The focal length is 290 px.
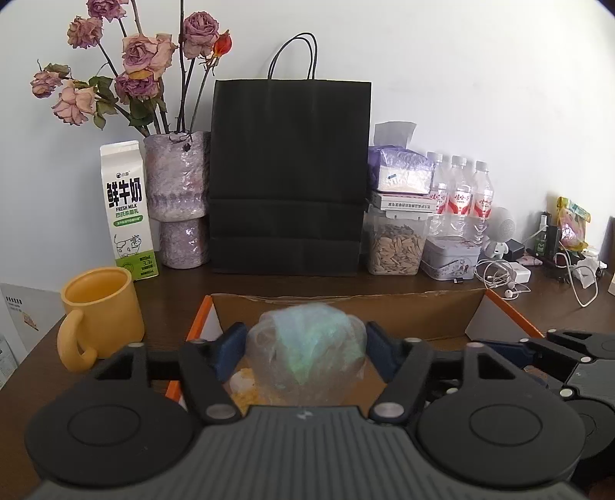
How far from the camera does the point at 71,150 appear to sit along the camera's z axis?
48.0cm

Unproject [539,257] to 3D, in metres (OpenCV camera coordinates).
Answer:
(0.623, 0.002, 0.577)

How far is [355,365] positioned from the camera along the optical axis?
12.5 centimetres

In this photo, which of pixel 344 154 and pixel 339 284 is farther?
pixel 339 284

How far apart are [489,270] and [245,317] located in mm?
490

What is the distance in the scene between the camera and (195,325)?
22.5cm

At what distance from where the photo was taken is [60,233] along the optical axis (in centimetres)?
55.3

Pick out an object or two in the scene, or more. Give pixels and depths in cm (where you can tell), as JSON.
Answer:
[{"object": "cardboard box", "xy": [346, 303]}, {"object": "tin", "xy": [449, 257], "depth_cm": 47.1}, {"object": "yellow mug", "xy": [100, 307], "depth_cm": 23.6}, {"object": "black paper bag", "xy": [288, 173], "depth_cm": 43.8}, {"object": "crumpled iridescent plastic bag", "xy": [307, 353], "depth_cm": 11.9}, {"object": "milk carton", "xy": [127, 212], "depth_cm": 39.0}]

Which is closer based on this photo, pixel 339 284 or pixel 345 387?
pixel 345 387

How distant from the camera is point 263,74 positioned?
46.1cm

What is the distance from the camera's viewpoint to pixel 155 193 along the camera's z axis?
41.9cm

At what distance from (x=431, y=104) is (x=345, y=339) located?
1.853 ft

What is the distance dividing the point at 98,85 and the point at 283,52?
343 mm

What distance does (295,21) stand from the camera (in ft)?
1.38

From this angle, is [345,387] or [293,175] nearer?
[345,387]

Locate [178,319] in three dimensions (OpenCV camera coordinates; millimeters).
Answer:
(-167, 83, 346)

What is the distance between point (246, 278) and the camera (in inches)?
18.72

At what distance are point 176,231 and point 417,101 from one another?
1.734 ft
